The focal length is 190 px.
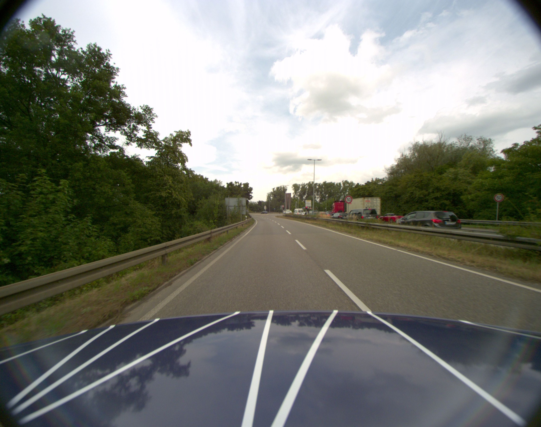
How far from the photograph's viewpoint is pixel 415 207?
103 ft

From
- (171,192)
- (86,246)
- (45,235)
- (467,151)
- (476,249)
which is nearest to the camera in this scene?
(476,249)

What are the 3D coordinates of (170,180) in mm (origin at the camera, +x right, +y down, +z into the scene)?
(-10369, -3568, 19533)

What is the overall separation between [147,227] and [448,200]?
40.1 metres

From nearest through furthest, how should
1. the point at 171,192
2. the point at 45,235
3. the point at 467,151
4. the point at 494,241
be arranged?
the point at 494,241
the point at 45,235
the point at 171,192
the point at 467,151

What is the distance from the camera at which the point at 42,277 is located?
6896mm

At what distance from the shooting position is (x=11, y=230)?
6636 millimetres

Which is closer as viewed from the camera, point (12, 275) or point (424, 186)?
point (12, 275)

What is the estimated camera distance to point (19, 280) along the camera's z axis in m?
6.62

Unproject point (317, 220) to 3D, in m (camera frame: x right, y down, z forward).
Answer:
(6.67, 0.73, 27.62)

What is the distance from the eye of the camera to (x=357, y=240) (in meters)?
10.5

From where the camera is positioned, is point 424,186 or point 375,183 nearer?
point 424,186

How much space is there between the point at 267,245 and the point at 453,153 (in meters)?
52.0

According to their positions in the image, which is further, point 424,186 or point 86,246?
point 424,186

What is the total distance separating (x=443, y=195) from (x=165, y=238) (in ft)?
121

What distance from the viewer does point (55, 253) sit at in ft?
23.5

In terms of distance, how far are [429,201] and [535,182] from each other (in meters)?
11.3

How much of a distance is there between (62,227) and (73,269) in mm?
1901

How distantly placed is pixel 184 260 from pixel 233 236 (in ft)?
21.3

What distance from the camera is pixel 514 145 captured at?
748 inches

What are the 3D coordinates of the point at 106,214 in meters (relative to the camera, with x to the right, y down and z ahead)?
(-21.85, -0.22, 25.07)

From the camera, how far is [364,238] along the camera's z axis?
10.5 meters

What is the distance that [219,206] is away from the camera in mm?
23305
